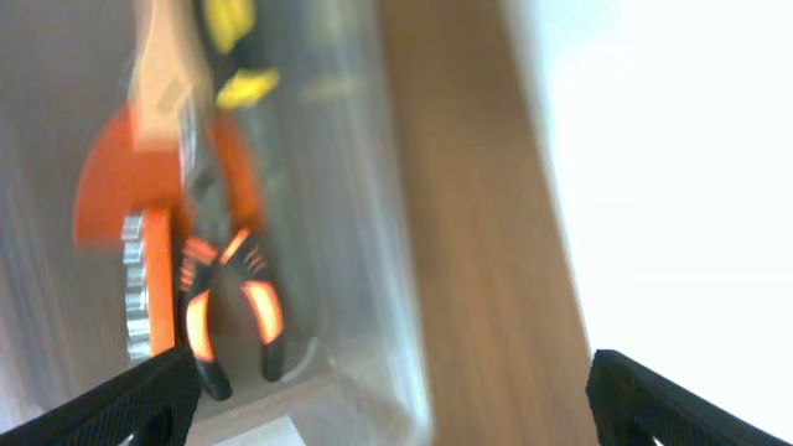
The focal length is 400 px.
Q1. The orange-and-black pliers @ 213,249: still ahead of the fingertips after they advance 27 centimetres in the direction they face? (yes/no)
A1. No

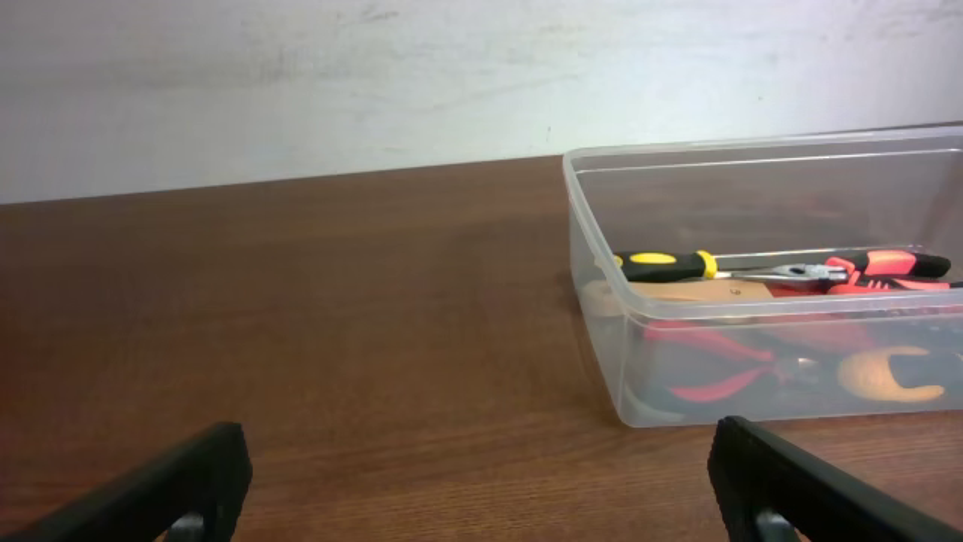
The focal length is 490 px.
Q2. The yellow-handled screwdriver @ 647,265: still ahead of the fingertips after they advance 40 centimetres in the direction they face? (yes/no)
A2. No

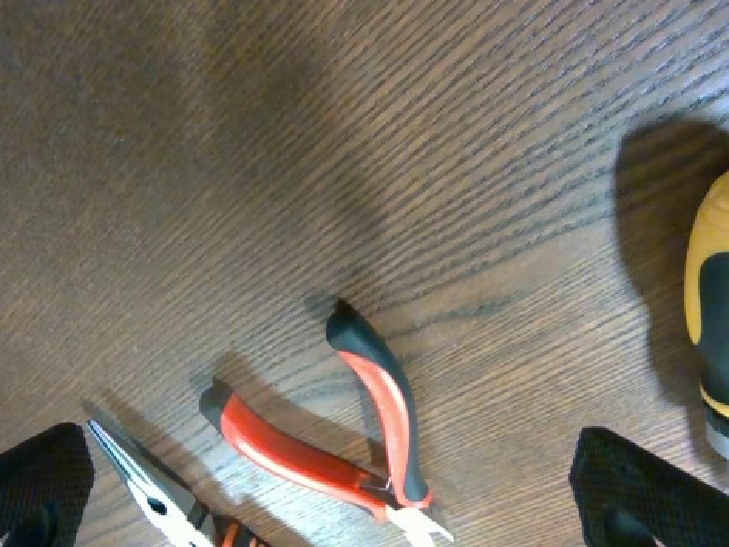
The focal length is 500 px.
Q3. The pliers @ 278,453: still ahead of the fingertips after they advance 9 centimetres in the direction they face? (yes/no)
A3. No

